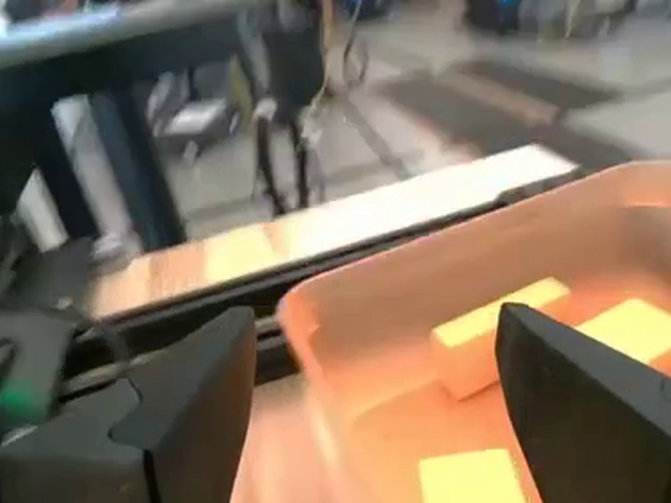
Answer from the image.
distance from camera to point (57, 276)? Roughly 42.4 cm
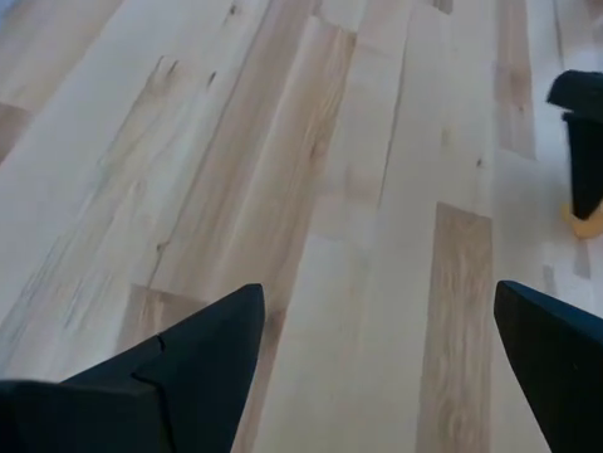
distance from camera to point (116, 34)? Roughly 30.1 cm
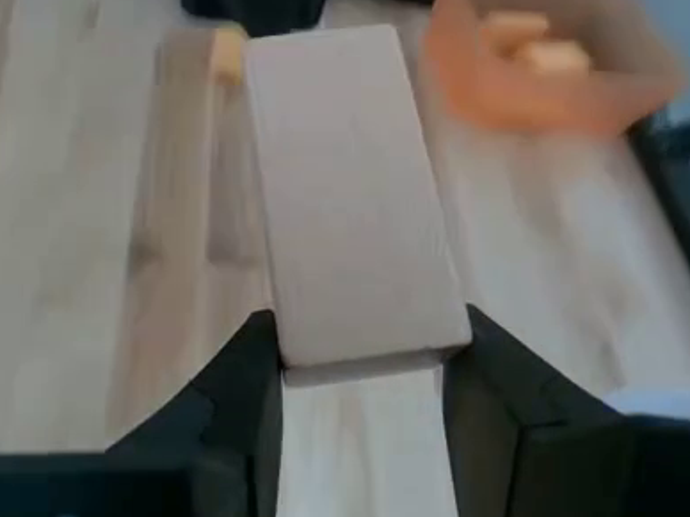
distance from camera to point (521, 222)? Roughly 44.2 cm
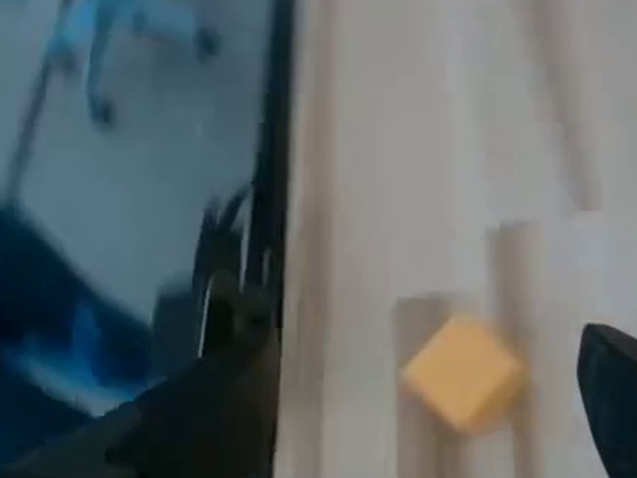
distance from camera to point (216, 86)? Roughly 37.8 cm
